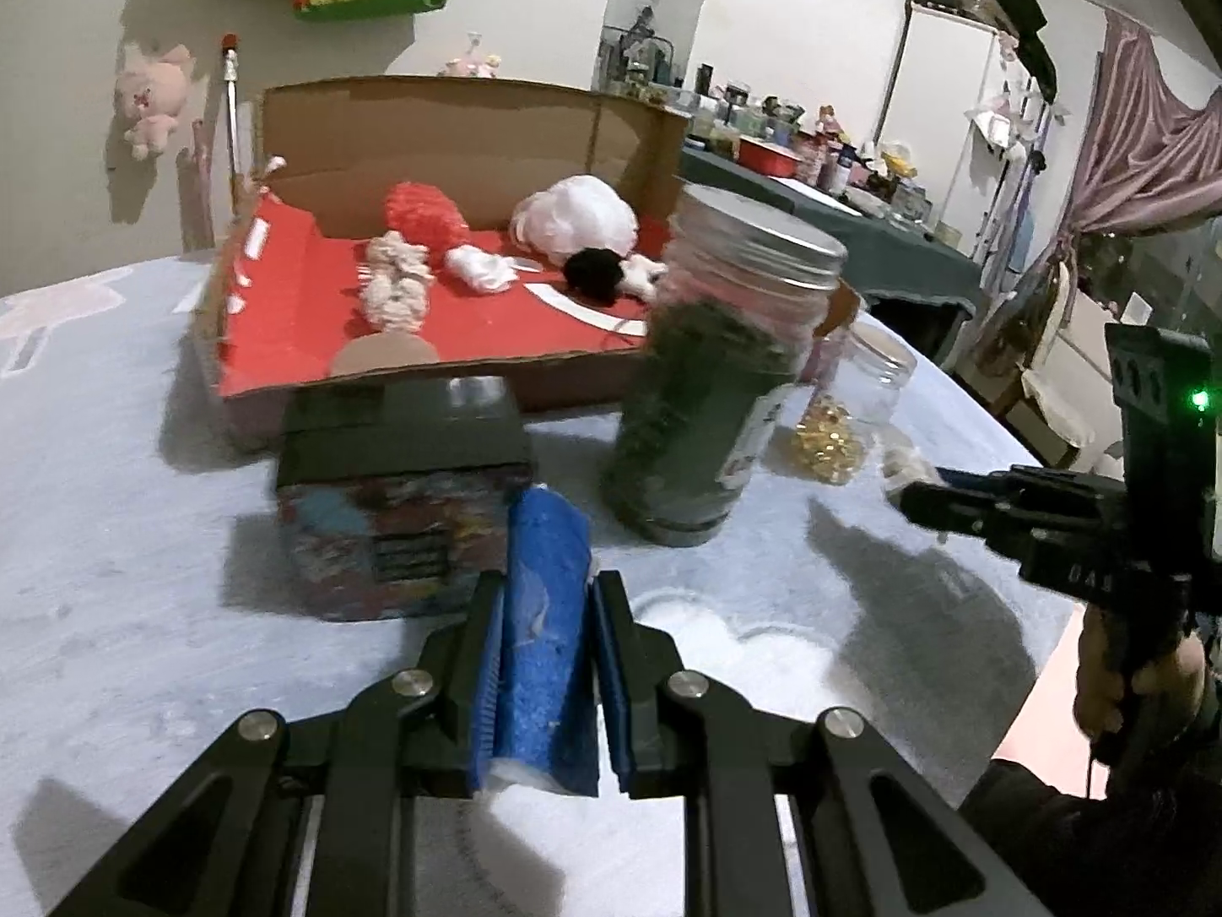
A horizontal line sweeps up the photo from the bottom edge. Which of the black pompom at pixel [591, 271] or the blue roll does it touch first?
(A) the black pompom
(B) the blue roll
B
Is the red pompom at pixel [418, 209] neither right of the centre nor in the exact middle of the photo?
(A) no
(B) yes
B
